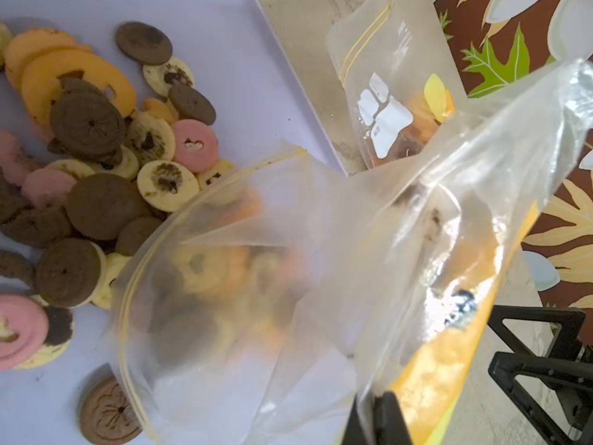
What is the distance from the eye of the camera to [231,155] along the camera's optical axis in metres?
0.271

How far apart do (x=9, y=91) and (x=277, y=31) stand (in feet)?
0.635

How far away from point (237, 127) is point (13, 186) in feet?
0.418

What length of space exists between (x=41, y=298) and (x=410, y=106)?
0.897 ft

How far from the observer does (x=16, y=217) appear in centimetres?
20.1

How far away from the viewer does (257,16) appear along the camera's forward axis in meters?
0.304

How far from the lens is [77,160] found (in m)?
0.210

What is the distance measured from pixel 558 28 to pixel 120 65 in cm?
53.4

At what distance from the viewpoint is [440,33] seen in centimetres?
49.6

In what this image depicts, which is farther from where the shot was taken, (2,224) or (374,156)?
(374,156)

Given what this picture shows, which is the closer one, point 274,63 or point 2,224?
point 2,224

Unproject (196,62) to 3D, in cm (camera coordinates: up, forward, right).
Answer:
(10.8, 27.4, -6.8)

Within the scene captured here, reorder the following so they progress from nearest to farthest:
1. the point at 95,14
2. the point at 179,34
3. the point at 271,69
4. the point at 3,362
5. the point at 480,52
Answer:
the point at 3,362 → the point at 95,14 → the point at 179,34 → the point at 271,69 → the point at 480,52

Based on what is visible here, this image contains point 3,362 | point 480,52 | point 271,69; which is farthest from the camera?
point 480,52

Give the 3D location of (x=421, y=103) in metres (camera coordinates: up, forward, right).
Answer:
(0.106, 0.318, 0.119)

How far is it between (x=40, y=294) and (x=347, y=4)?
369 millimetres

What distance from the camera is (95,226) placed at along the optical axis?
0.650 ft

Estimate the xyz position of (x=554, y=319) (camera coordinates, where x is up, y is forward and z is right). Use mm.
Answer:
(-77, 262, 215)

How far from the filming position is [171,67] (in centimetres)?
25.9

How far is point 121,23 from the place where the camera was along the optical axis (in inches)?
9.99

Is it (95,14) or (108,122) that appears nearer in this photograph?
(108,122)

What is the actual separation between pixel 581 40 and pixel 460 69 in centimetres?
18.5

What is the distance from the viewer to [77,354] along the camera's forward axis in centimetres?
20.6
